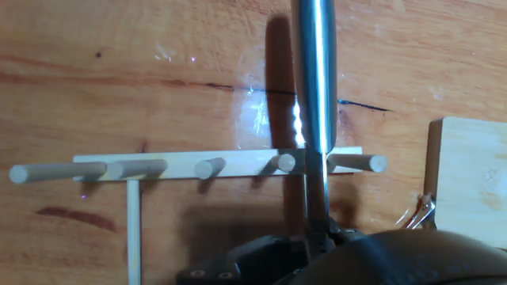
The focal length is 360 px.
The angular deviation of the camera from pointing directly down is 6 deg.
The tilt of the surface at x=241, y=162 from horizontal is 9 deg.
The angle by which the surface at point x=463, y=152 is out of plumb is 89 deg.
